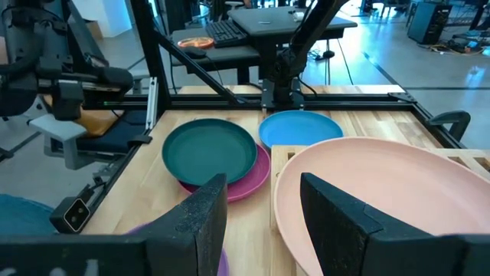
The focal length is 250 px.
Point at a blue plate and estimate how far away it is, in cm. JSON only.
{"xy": [296, 127], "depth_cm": 63.6}
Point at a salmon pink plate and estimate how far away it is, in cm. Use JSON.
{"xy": [416, 185], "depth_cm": 25.0}
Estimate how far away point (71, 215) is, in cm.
40.6
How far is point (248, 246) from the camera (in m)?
0.394
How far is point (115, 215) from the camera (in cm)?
45.1
